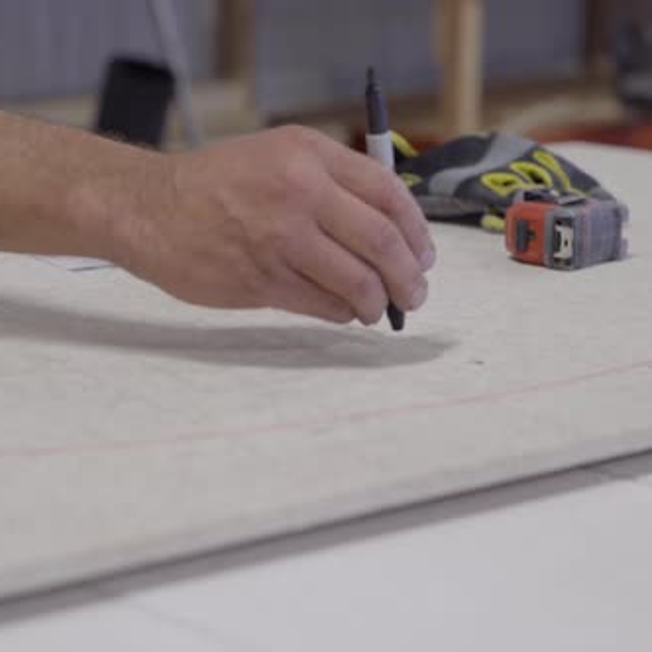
- the work glove seen at x=488, y=177 depth: 1.63 meters
